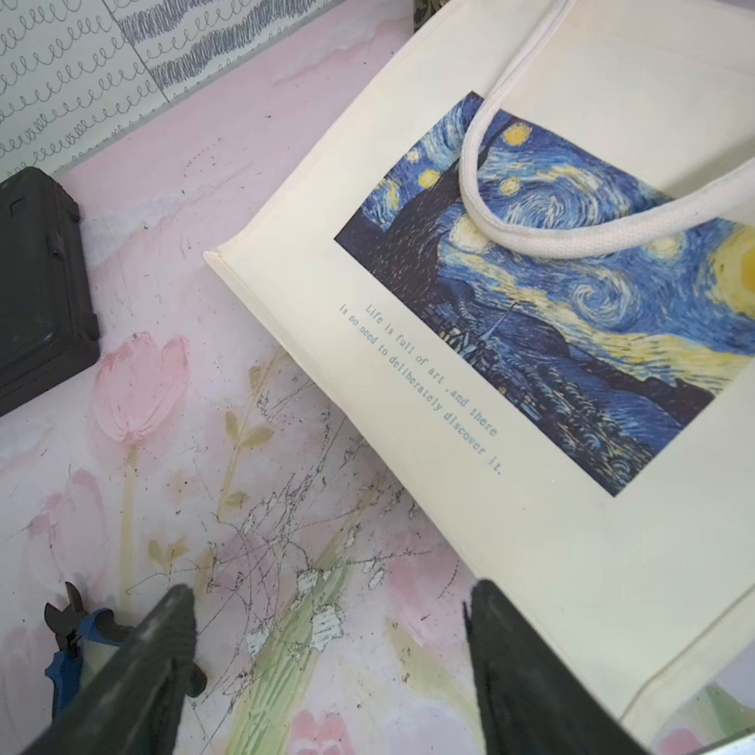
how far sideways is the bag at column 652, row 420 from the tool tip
To be in line with the bag at column 652, row 420, the fingertips should slide 13.5 cm to the right.

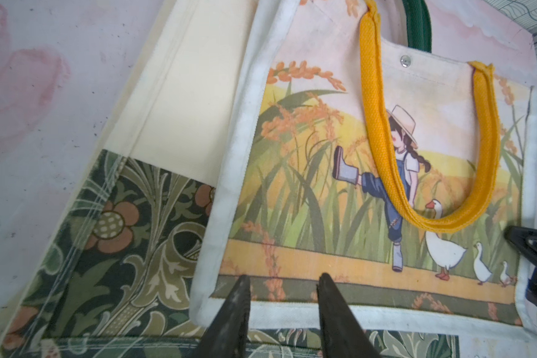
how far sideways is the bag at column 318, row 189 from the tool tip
To be in line with the bag at column 318, row 189, the fingertips should slide 2.7 cm to the right.

